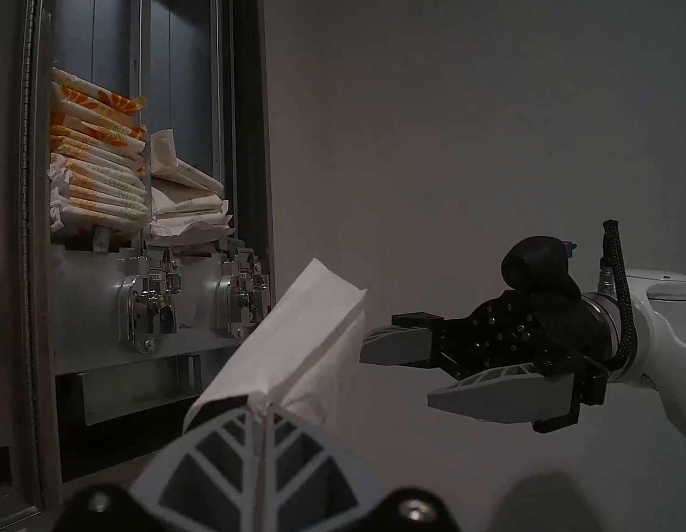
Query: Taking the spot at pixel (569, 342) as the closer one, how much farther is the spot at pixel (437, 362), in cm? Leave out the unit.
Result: 4.7
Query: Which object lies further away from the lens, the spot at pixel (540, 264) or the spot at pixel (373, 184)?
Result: spot at pixel (373, 184)
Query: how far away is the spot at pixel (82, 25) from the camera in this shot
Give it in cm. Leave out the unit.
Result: 40.4
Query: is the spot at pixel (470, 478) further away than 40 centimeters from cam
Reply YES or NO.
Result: YES
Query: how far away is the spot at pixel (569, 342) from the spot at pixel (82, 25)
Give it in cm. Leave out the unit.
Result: 50.9
